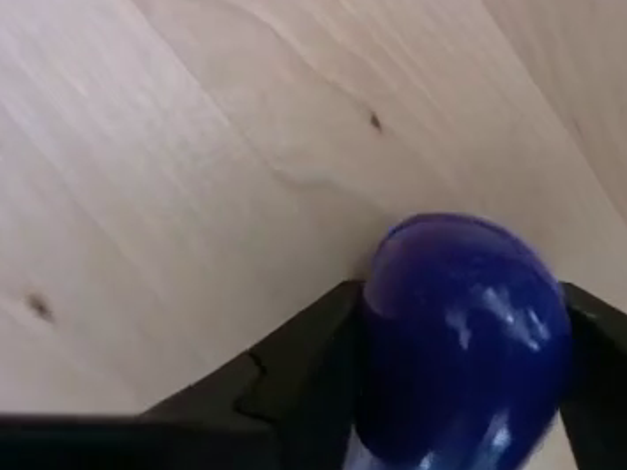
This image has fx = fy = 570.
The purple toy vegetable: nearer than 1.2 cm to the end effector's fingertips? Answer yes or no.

No.

